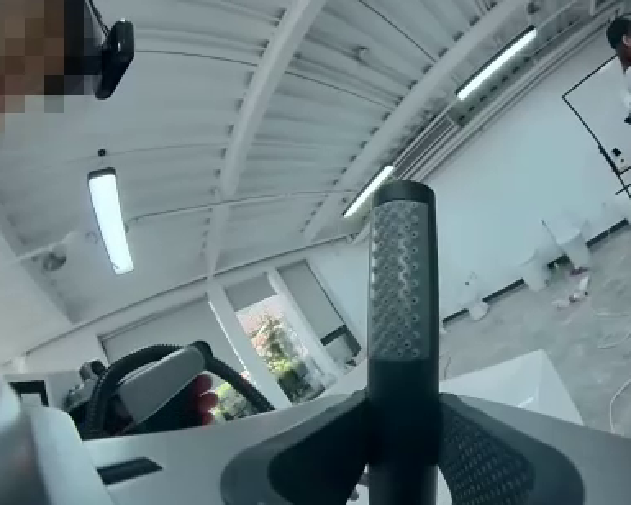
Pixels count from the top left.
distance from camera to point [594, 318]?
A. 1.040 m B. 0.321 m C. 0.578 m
A
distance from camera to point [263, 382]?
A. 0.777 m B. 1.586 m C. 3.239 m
C
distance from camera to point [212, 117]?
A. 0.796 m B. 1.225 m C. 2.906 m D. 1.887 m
D
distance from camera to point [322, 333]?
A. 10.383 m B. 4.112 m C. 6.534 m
B
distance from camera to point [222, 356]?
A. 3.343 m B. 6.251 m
A
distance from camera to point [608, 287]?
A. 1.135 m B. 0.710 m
A
